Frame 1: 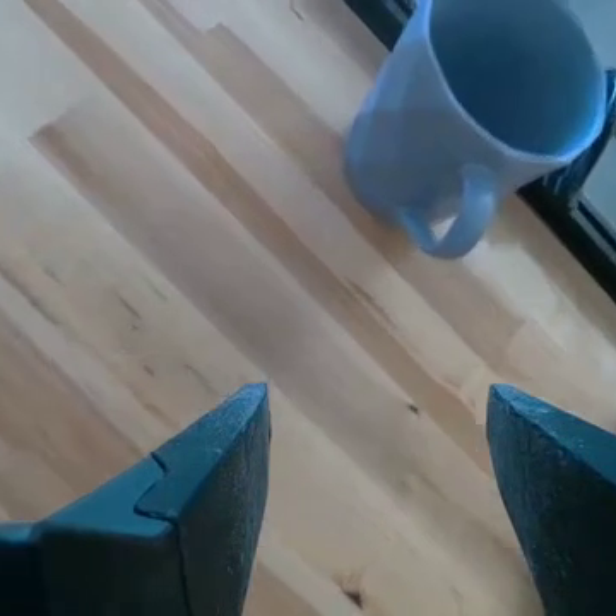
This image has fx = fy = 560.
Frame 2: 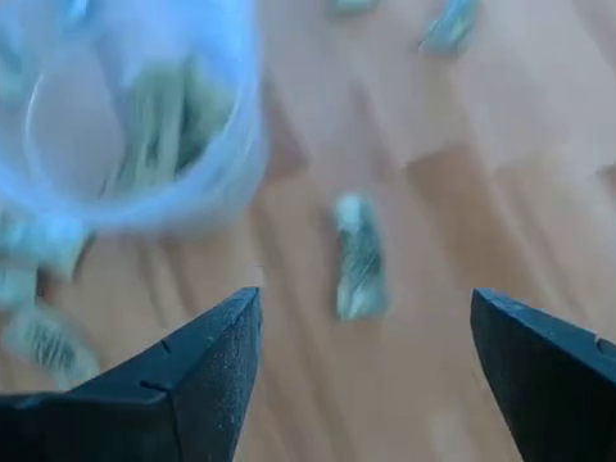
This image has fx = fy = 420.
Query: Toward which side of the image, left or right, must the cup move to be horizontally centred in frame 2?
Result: right
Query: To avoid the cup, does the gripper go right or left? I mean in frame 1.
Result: left
